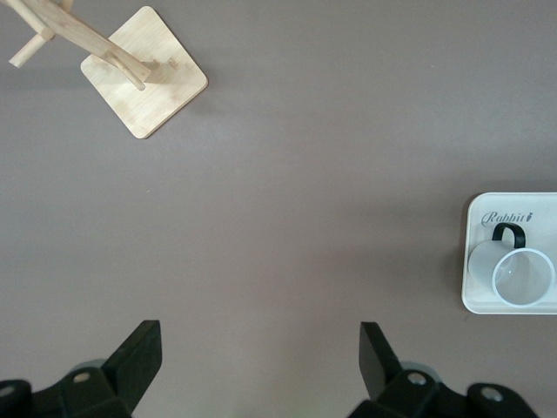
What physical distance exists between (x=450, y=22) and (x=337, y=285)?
48.4 centimetres

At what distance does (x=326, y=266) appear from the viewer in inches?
24.14

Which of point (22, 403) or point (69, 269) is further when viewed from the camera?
point (69, 269)

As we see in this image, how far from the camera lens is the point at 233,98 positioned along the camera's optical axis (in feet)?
1.900

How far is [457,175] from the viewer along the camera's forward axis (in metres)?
0.585

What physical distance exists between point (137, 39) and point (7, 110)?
0.269m

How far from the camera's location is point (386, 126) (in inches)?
22.72

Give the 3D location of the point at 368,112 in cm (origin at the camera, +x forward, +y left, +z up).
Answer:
(57.5, -14.9, 17.1)

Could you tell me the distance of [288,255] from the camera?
0.613 m

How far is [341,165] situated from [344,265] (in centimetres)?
17.8

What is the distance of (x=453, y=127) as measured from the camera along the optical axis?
57.4 cm

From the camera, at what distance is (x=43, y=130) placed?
1.955ft

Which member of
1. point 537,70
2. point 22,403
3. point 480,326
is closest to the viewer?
point 22,403

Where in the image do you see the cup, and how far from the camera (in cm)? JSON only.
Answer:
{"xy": [514, 271], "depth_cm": 59.0}

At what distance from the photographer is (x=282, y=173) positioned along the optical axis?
59.3 centimetres

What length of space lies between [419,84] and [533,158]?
236mm

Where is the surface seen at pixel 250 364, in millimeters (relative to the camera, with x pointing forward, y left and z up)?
(643, 60, -291)

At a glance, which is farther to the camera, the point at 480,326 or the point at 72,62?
the point at 480,326
